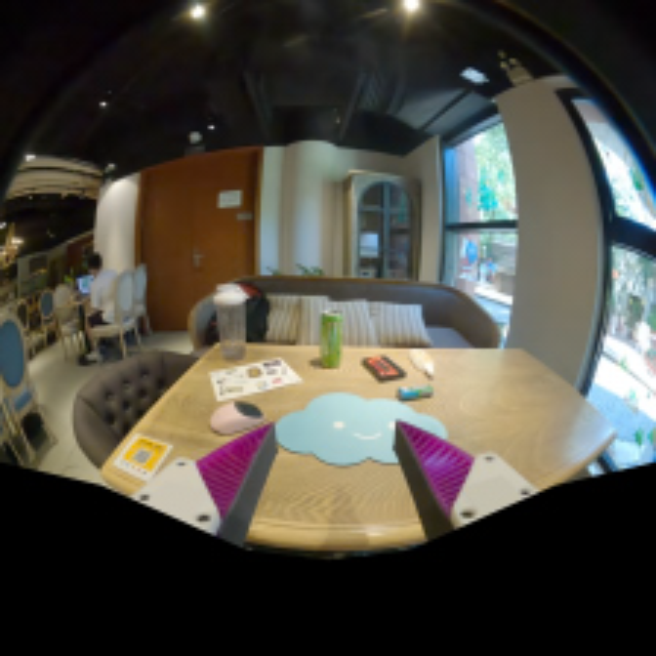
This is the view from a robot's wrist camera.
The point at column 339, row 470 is 0 inches above the tabletop.
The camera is 13 inches above the tabletop.
